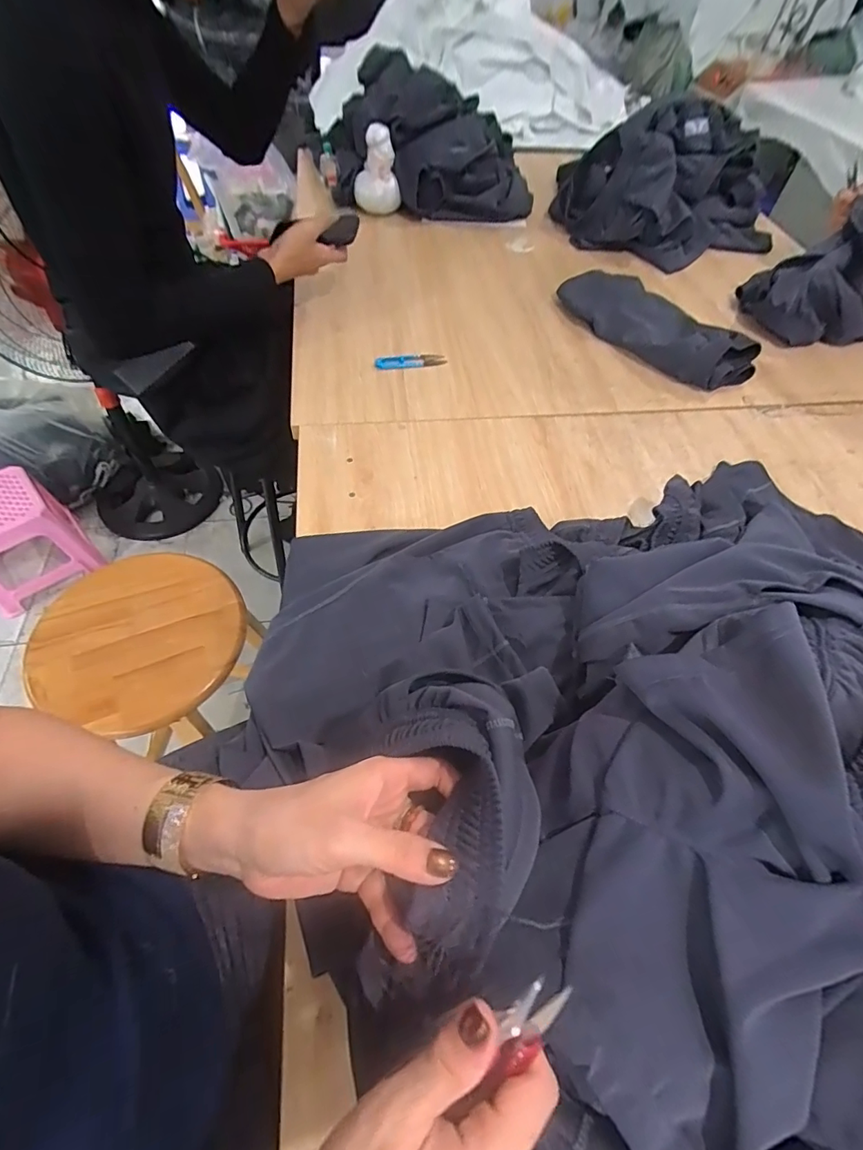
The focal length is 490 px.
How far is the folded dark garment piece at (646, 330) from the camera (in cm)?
88.3
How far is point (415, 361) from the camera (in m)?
0.833
